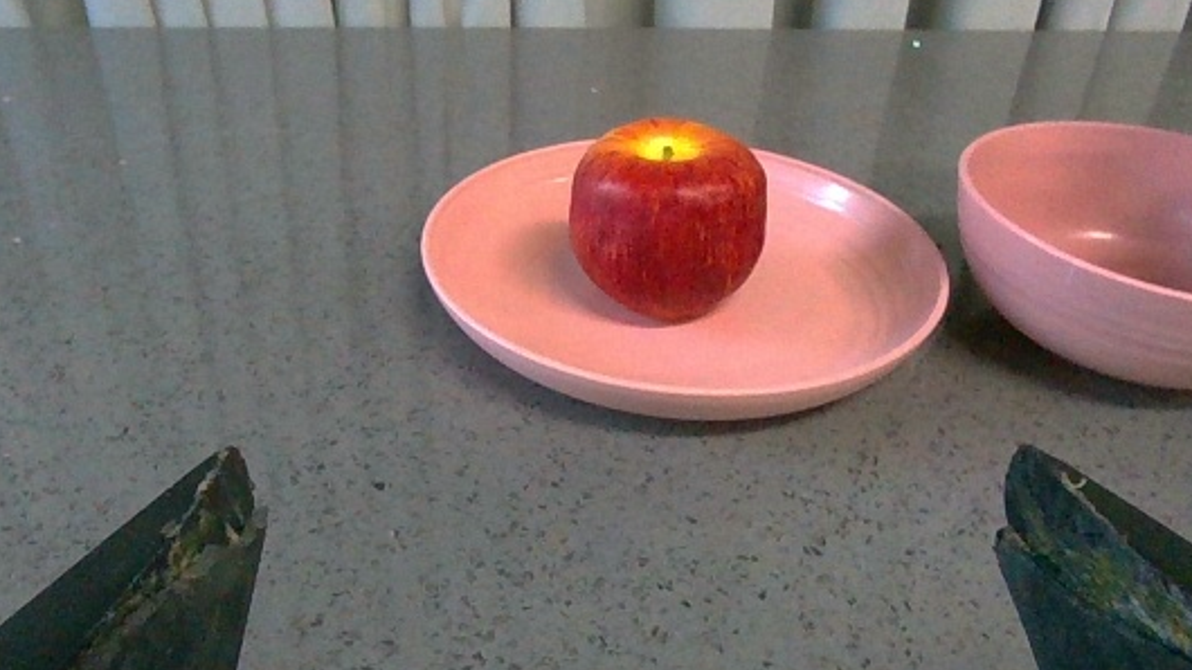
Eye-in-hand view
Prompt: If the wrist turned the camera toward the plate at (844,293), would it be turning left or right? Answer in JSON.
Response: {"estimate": "right"}

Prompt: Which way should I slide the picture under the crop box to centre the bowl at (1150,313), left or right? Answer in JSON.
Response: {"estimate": "left"}

